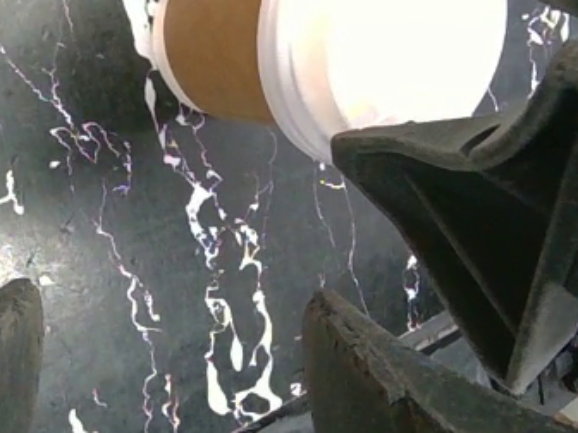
**Question:** Report the point-to-point distance between the spot at (179, 88) and the spot at (265, 241). (in mm) Digits only.
**Answer:** 83

**Question:** How far apart are the spot at (124, 296) and the spot at (66, 426) in real space, point to point? (in mm) Digits only.
**Answer:** 55

**Question:** How much further from the lens than the spot at (66, 426) is the spot at (265, 241)? (in mm) Digits only.
**Answer:** 61

**Question:** Is the spot at (6, 126) in front of the spot at (124, 296), as seen from the camera? Return a boolean.
**Answer:** true

